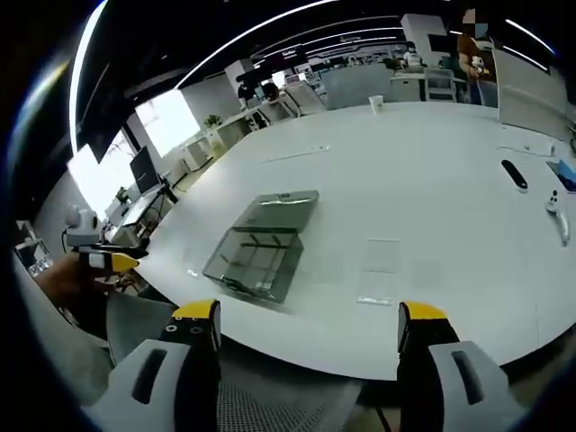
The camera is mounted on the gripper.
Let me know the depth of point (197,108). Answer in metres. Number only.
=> 4.24
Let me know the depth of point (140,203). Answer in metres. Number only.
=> 0.78
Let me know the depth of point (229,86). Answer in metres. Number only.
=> 4.98
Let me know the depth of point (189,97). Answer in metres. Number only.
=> 3.93
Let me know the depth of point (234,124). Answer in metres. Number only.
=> 3.81
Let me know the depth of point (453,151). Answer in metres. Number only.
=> 0.38
